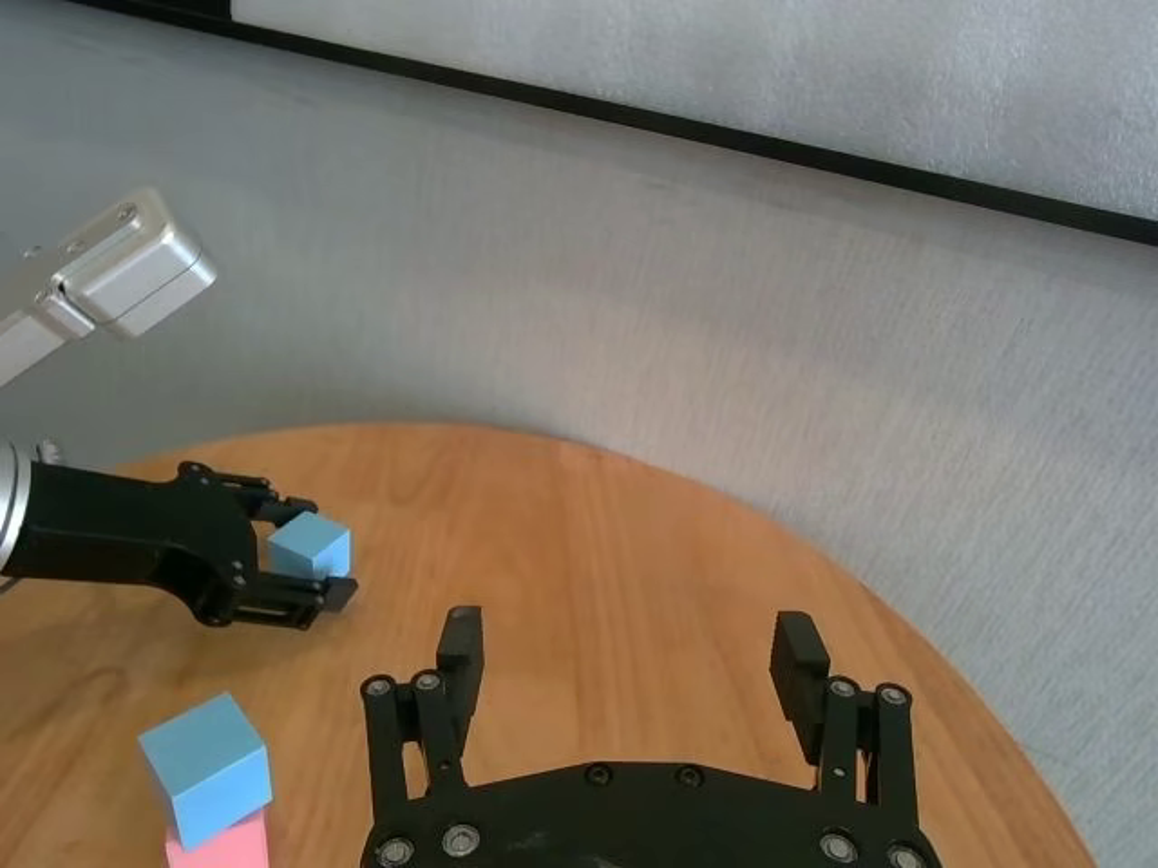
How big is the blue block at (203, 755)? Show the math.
Actual size ~ 4.1 cm
Endpoints: (182, 713), (237, 822)
Size in pixels = sqrt((237 - 182)**2 + (822 - 713)**2) = 122 px
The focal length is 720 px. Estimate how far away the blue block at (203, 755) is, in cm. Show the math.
Distance from the camera = focal length * actual size / size in pixels = 720 * 4.1 / 122 = 24.2 cm
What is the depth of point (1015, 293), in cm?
40.9
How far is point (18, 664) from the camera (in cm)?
31.9
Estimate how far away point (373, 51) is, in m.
0.477
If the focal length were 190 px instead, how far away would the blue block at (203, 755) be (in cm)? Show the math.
Distance from the camera = focal length * actual size / size in pixels = 190 * 4.1 / 122 = 6.4 cm
